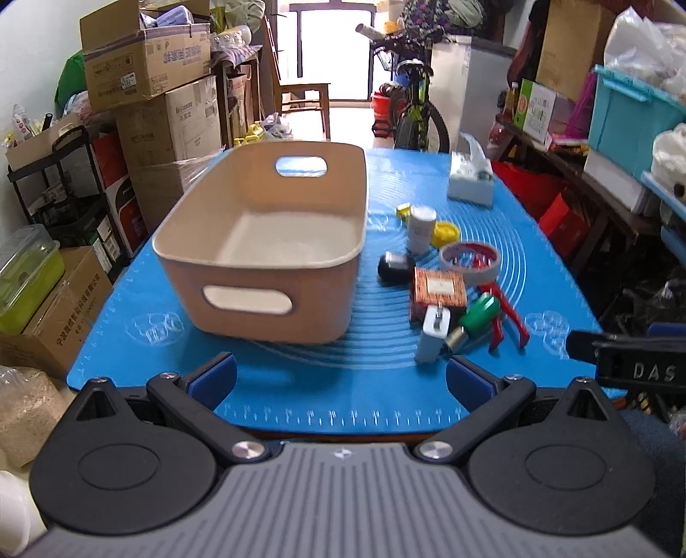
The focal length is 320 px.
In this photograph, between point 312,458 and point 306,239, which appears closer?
point 312,458

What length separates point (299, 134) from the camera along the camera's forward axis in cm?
207.7

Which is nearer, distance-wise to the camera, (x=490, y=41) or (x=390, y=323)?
(x=390, y=323)

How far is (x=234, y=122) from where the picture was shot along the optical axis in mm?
1452

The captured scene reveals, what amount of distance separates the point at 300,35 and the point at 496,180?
2827 mm

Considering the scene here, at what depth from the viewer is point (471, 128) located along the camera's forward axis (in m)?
1.394

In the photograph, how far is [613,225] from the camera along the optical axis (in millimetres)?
644

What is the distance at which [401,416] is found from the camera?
260mm

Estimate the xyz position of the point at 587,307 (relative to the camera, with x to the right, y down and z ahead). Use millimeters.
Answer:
(344, 39, 357)

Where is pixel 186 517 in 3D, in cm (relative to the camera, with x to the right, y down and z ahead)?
(-2.6, 3.9, 3.7)

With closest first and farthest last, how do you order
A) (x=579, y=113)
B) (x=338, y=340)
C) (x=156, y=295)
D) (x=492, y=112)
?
(x=338, y=340)
(x=156, y=295)
(x=579, y=113)
(x=492, y=112)

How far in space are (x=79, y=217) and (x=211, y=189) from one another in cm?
82.2

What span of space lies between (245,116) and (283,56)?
1144 millimetres

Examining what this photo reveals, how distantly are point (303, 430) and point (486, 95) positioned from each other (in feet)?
5.277

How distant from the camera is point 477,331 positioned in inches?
11.98

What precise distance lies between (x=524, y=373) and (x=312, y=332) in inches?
8.79

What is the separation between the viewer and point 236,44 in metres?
1.087

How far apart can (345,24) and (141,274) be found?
3.133 metres

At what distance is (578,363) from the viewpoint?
29.2cm

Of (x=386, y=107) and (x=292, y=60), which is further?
(x=292, y=60)

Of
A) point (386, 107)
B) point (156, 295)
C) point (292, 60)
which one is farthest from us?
point (292, 60)

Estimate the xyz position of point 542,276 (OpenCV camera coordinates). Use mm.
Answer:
(288, -7, 403)

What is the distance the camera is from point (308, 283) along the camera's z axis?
24.3cm
